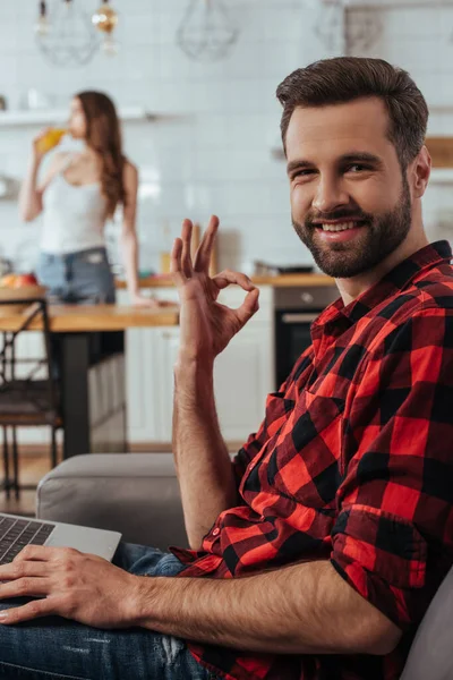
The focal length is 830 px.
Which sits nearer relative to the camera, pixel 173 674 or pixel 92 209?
pixel 173 674

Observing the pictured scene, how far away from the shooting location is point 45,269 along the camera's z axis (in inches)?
148

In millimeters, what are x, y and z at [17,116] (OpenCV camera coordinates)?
(-1200, -1284, 4793)

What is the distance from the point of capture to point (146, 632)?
1.02m

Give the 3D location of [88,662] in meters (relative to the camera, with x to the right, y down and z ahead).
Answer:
(-0.17, 0.39, 1.01)

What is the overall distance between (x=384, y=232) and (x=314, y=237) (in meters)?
0.10

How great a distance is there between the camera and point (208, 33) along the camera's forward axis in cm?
491

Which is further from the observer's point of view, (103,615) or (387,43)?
(387,43)

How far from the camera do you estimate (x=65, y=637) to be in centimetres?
101

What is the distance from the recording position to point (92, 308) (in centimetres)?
287

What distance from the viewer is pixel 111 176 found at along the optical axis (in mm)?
3508

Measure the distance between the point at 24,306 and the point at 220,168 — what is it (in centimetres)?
253

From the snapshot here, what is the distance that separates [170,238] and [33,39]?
4.75ft

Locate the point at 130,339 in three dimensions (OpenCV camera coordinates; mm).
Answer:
(-506, -3, 4414)

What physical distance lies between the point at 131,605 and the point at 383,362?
16.8 inches

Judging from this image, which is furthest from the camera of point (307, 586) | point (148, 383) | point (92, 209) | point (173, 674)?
point (148, 383)

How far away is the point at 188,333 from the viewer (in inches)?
54.0

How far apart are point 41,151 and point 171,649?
2476 mm

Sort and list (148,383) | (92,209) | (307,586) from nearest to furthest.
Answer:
1. (307,586)
2. (92,209)
3. (148,383)

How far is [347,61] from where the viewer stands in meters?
1.08

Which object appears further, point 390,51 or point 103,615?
point 390,51

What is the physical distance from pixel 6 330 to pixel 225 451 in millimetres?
1418

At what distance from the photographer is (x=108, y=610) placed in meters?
1.01
